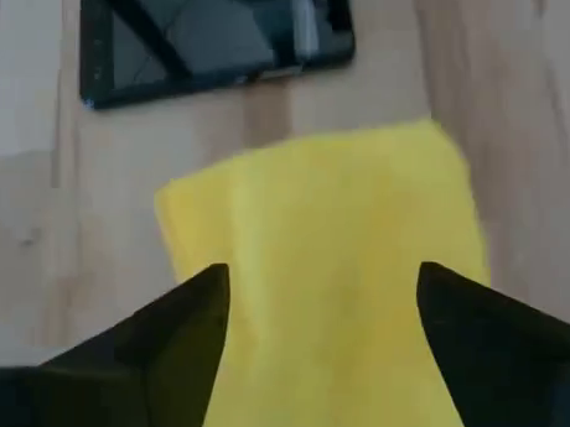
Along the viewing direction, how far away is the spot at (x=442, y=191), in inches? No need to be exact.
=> ~7 inches
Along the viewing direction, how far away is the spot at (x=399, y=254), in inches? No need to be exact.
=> ~7 inches
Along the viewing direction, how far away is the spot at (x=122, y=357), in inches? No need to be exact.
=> ~2 inches
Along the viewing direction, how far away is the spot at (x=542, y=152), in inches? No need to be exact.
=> ~7 inches
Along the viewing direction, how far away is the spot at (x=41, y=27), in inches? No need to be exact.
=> ~9 inches
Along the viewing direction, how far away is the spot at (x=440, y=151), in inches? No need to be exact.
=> ~7 inches
